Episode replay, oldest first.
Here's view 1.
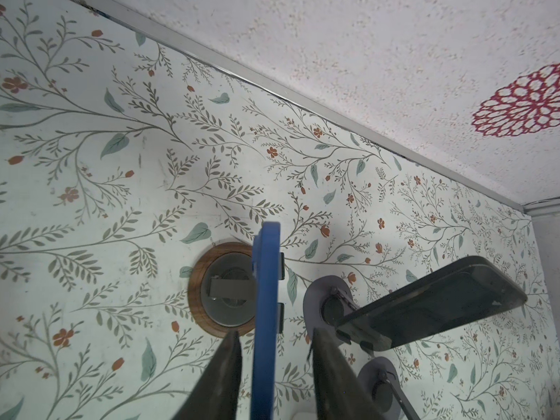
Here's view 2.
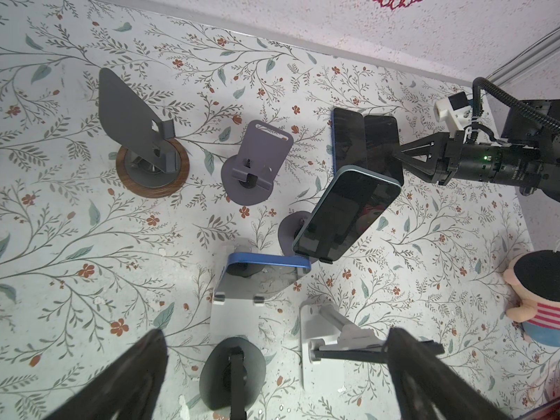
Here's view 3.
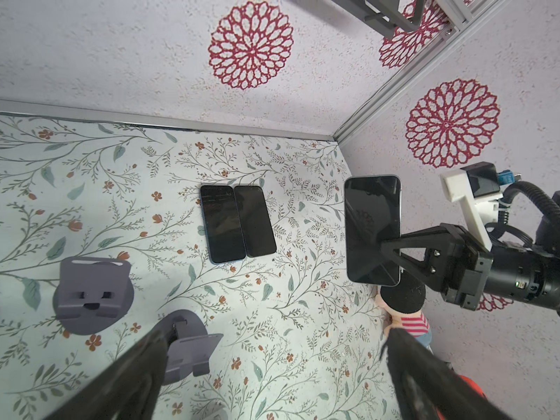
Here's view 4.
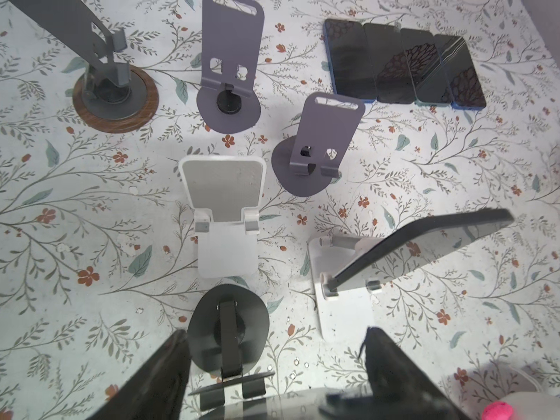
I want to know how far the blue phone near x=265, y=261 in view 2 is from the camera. About 7.2 inches.
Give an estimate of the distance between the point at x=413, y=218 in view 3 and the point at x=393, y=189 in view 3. About 18.9 inches.
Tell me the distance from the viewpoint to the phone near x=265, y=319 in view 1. About 3.1 inches.
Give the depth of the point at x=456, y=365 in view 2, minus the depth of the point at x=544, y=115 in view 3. -2.6 inches.
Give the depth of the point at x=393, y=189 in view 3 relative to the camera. About 12.4 inches.
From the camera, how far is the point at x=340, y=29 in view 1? About 11.9 inches.
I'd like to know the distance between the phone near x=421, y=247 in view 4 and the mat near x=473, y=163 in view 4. About 13.4 inches.
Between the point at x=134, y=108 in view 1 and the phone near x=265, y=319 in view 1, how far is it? About 10.7 inches.
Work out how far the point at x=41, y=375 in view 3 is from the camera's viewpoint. About 10.5 inches.
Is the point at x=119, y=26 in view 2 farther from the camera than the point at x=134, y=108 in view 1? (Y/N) Y.
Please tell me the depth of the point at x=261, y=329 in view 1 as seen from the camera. About 3.1 inches.
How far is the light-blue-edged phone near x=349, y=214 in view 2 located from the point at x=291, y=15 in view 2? About 16.8 inches.
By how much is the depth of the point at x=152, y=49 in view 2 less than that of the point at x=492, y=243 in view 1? 6.5 inches.
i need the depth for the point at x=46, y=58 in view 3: About 13.4 inches.
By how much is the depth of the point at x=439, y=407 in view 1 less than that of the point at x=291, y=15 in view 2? 4.3 inches.
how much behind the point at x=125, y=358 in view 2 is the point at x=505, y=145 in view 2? About 11.9 inches.
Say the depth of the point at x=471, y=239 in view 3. About 10.6 inches.
